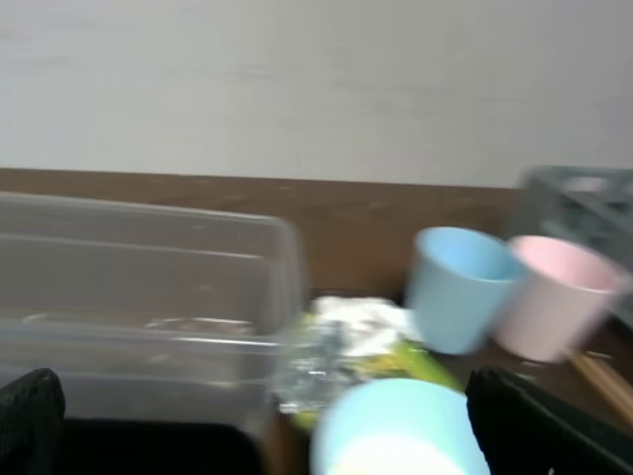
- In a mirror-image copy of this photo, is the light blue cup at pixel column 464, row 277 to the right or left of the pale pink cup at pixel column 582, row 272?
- Right
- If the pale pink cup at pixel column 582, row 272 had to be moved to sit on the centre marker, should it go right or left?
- Left
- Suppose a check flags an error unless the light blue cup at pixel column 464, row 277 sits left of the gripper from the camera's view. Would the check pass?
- No
